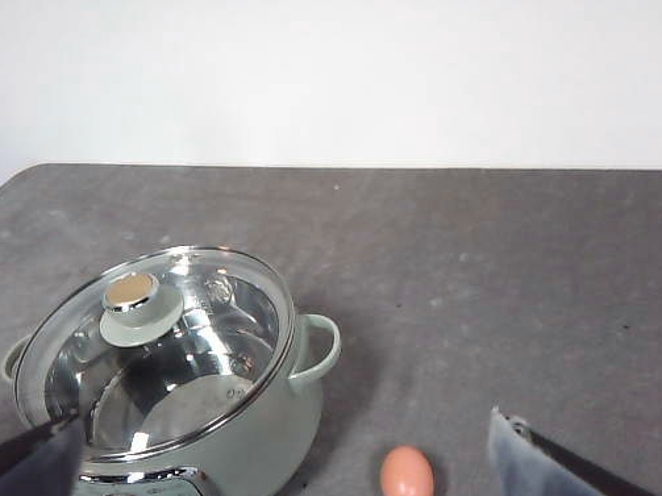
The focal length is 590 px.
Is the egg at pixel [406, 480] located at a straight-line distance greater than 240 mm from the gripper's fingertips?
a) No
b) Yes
b

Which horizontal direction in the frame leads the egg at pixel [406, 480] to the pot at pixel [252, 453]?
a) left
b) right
a

